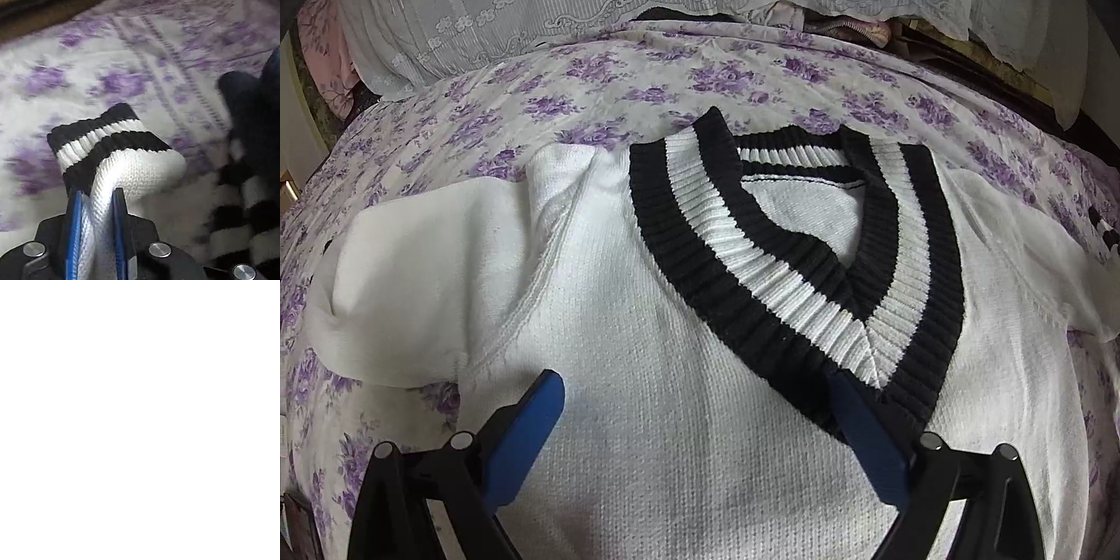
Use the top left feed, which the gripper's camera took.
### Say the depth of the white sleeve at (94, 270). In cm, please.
about 10.1 cm

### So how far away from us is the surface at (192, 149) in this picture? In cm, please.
about 21.1 cm

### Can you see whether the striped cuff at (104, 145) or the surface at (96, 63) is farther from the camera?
the surface at (96, 63)

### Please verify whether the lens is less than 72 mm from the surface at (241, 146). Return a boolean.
false

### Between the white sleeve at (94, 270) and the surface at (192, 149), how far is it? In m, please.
about 0.131 m

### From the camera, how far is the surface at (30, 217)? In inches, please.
about 7.2 in

